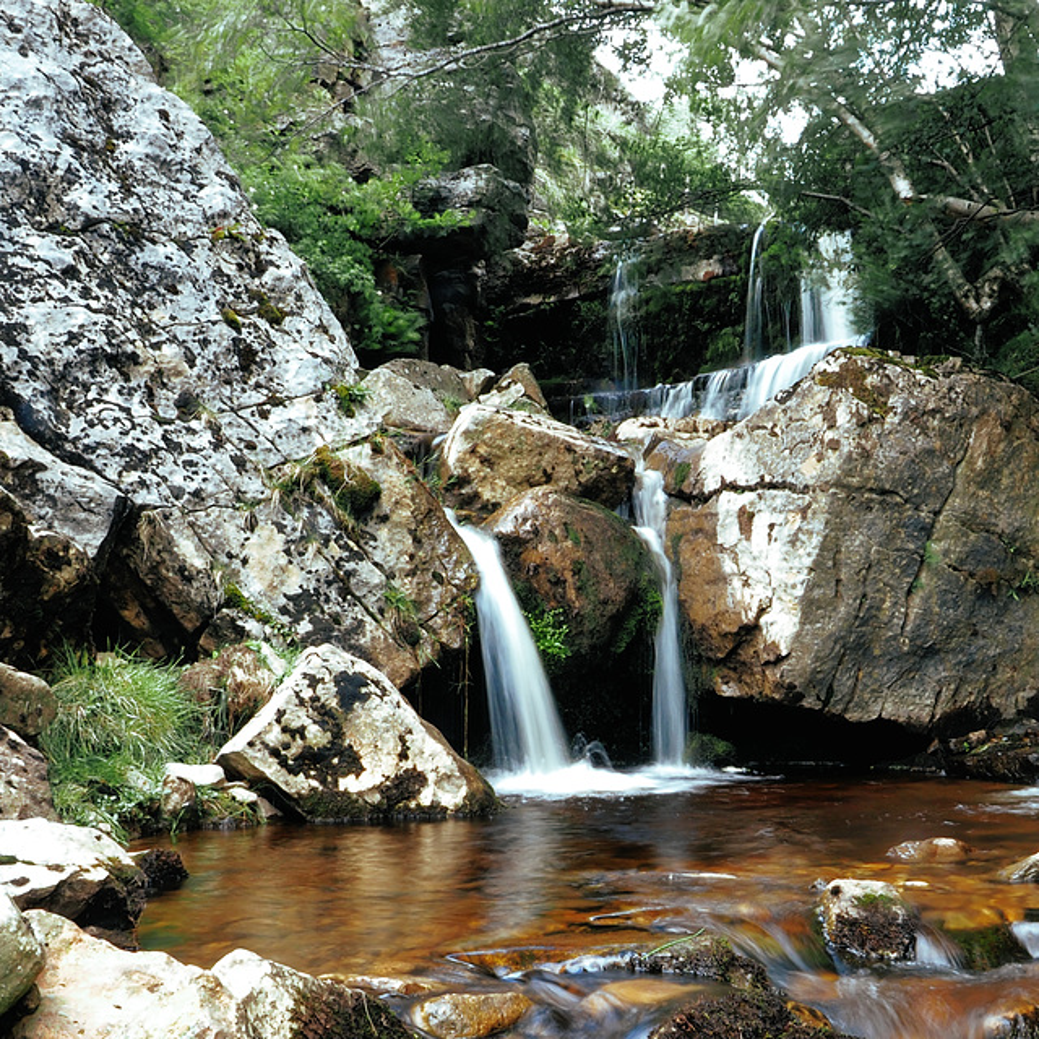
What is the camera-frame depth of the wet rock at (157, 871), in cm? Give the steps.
Opposite edges: (153, 848), (170, 890)
Actual size parallel to the image plane ~ 21.0 cm
Size in pixels = sqrt((170 - 153)**2 + (890 - 848)**2) = 45 px
Focal length ~ 970 px
Distance from the camera = focal length * actual size / size in pixels = 970 * 21.0 / 45 = 452.7 cm
